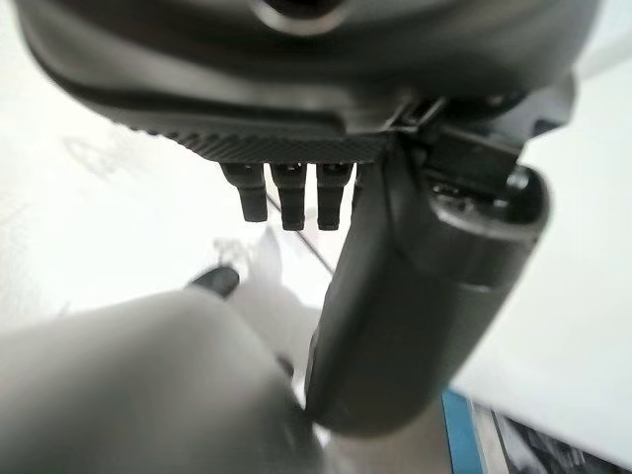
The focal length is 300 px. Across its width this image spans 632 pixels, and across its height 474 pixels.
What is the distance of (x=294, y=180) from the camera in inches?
5.18

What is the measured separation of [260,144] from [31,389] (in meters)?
0.145

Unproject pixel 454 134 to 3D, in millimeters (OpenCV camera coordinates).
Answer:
(20, -19, 48)

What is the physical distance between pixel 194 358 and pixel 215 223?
0.526 meters

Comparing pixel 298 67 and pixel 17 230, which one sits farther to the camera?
pixel 17 230

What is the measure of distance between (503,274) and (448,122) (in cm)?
2.6

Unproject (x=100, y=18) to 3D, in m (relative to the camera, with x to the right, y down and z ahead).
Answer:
(-0.034, -0.035, 0.044)

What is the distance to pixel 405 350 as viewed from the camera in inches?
2.43

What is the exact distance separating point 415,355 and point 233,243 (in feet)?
2.010

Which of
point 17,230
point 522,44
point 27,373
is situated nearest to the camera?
point 522,44

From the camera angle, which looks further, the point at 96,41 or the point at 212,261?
the point at 212,261

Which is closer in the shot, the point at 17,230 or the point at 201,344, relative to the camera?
the point at 201,344

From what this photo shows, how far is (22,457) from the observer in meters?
0.097

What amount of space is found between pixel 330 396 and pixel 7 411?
0.127 metres

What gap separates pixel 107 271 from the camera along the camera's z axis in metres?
0.565

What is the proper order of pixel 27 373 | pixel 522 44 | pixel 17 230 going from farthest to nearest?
pixel 17 230 → pixel 27 373 → pixel 522 44

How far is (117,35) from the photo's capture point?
0.045 m

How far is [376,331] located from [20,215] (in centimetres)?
73.8

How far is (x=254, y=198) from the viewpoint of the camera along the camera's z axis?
0.141 metres

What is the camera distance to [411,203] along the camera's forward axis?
0.162 ft

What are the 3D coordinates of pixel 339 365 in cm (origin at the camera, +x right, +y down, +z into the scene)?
(0.2, 2.7, 7.3)

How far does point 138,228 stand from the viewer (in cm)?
58.0

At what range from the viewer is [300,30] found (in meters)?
0.044
